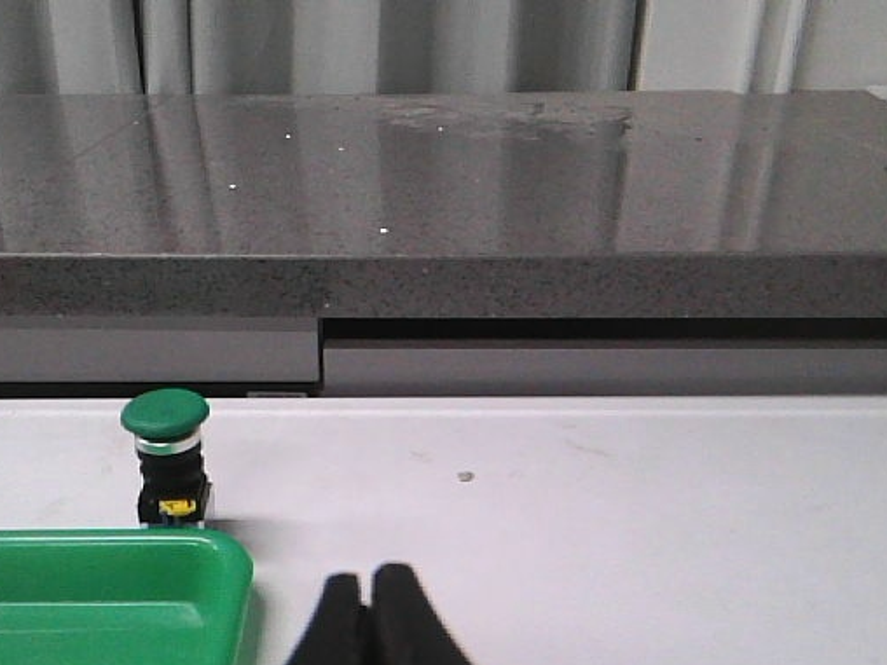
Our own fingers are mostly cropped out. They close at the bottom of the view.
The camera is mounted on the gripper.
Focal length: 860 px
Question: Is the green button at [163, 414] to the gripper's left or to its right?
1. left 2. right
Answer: 1

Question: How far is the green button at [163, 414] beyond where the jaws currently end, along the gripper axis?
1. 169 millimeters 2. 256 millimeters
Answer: 2

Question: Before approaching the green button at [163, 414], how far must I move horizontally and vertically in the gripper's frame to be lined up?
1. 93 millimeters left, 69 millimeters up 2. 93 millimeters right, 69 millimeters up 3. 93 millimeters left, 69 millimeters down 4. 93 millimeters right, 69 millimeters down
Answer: 3

